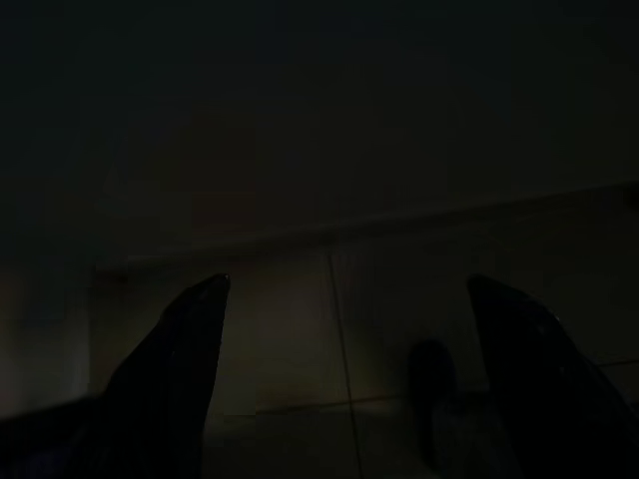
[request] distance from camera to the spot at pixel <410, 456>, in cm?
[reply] Maybe 61 cm.
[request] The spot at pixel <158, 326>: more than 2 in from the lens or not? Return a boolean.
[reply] true
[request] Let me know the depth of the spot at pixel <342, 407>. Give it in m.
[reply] The spot at pixel <342, 407> sits about 0.63 m away.
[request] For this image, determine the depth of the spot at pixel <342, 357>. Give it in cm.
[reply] 64 cm from the camera.
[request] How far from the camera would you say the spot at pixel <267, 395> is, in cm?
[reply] Roughly 64 cm.
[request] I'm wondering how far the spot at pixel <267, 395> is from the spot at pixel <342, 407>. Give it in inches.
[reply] Around 5 in.
